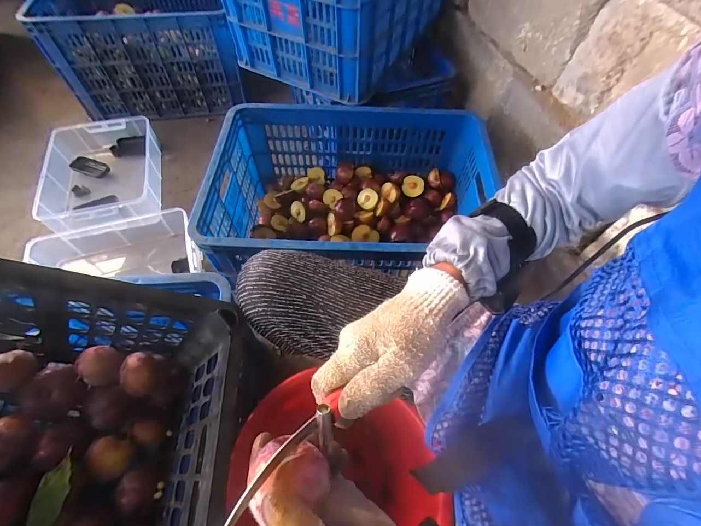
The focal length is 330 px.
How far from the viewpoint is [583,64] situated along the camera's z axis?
1.952 feet

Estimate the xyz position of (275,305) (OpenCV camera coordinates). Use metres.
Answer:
(-0.081, 0.047, 0.359)

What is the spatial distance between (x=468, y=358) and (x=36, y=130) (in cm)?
158.7

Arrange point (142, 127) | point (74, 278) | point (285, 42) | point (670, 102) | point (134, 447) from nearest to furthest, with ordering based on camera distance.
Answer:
point (670, 102) < point (74, 278) < point (134, 447) < point (285, 42) < point (142, 127)

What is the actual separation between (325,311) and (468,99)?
81.5cm

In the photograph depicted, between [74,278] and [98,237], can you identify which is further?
[98,237]

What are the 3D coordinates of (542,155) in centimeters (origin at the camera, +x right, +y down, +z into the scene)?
(18.4, -10.4, 31.8)

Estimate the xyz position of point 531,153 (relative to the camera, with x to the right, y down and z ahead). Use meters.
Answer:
(0.408, -0.246, 0.749)

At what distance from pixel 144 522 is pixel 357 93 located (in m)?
0.808

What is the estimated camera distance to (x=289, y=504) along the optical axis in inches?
7.09

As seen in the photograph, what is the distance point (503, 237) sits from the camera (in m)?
0.292

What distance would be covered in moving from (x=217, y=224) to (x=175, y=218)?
303 millimetres

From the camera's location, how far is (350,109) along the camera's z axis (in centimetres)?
71.2

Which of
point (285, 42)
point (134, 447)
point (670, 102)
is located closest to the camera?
point (670, 102)

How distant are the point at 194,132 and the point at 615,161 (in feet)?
3.972

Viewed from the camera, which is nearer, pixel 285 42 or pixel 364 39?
pixel 364 39

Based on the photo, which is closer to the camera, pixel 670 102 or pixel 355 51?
pixel 670 102

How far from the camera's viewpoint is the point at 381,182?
815 millimetres

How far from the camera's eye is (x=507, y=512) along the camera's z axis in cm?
29.2

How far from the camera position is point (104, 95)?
105.2cm

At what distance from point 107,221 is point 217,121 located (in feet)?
1.756

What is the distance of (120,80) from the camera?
103.5 cm

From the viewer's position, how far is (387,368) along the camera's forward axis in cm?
22.8
